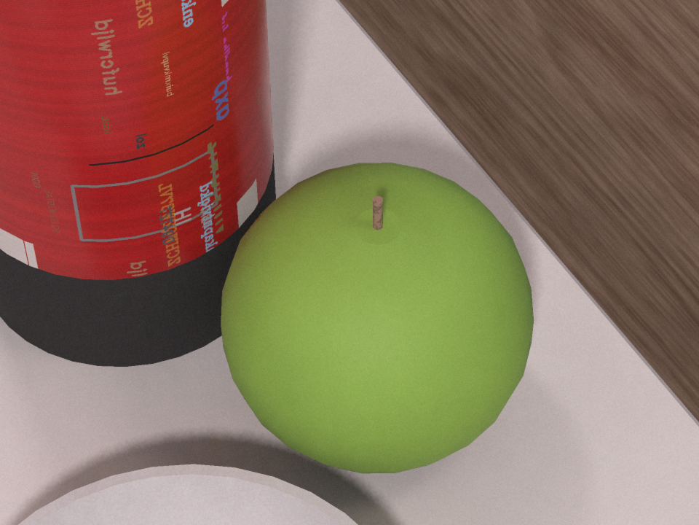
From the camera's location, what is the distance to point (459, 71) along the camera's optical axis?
1921mm

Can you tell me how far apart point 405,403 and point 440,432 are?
0.60 inches

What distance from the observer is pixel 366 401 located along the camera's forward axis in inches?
19.35

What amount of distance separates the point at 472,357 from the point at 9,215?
127 mm

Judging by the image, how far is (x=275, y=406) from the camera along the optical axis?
50.4 centimetres

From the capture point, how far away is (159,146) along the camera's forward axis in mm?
497

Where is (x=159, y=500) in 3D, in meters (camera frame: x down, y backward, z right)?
(0.060, -0.510, -0.048)

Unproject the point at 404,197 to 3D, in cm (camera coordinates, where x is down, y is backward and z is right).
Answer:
(-1.6, -50.5, 1.4)

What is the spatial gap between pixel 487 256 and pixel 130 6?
111mm

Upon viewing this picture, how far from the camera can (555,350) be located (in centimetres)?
56.7

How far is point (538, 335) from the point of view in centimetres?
57.0

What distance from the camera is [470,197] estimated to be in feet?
1.70

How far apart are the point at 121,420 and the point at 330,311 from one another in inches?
3.62

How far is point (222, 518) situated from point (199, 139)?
0.316ft

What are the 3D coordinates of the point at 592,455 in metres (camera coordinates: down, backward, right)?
(0.052, -0.545, 0.066)

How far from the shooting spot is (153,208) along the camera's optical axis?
51.4 cm

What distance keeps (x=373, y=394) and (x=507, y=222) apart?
121 mm

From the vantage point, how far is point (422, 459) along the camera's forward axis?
51.1cm

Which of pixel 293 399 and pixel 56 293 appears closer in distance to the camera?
pixel 293 399

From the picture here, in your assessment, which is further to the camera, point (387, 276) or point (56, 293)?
point (56, 293)
